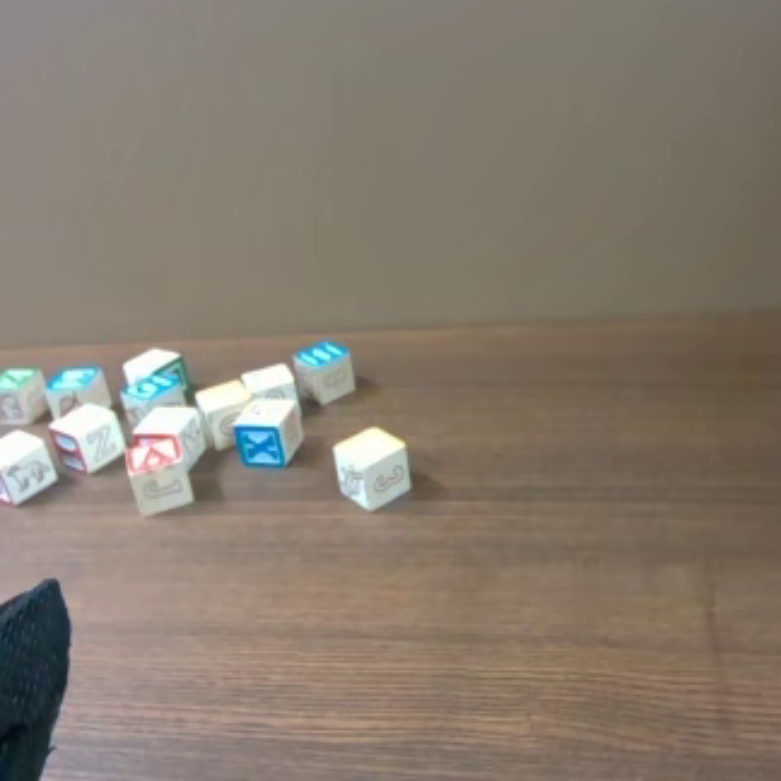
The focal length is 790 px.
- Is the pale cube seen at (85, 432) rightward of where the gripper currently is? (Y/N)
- N
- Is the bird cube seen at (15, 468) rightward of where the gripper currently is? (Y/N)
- N
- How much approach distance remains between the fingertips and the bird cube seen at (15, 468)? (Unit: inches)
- 12.2 in
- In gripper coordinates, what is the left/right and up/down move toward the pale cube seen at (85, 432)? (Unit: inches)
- 8.7 in left / 6.9 in down
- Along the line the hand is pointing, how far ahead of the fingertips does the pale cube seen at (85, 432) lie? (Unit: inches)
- 13.2 in
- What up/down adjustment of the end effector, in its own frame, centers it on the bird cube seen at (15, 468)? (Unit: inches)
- 7.2 in down
